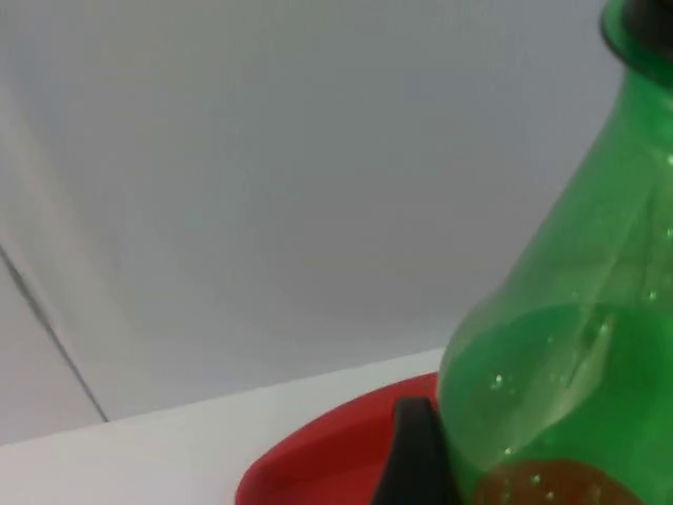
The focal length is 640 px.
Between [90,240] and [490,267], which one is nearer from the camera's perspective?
[90,240]

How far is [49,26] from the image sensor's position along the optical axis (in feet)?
1.011

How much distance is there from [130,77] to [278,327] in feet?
0.611

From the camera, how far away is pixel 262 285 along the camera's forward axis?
0.414 metres

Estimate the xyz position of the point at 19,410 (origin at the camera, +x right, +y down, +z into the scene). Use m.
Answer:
(-0.221, 0.101, 0.449)

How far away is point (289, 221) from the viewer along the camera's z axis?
0.389 m

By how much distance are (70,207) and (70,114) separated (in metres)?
0.056

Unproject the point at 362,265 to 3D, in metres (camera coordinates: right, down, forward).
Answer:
(0.014, 0.001, 0.416)

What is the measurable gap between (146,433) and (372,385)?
0.161 metres

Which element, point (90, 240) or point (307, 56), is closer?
point (307, 56)

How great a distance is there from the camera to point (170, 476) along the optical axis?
419 millimetres

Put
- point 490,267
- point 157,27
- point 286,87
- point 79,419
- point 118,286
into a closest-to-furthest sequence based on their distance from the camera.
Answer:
point 157,27, point 286,87, point 118,286, point 490,267, point 79,419

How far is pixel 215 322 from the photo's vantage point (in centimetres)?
42.6

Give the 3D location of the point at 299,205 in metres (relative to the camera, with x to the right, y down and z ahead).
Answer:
(-0.025, -0.035, 0.383)

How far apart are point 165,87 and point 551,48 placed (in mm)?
204

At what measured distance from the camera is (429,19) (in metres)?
0.330

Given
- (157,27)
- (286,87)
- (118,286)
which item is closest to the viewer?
(157,27)

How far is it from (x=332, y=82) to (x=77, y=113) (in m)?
0.132

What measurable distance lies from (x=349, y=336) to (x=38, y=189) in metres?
0.215

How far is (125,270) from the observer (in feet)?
1.291

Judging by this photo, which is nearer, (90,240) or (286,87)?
(286,87)

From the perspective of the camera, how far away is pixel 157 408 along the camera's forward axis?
1.527ft

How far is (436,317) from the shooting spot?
1.477 feet
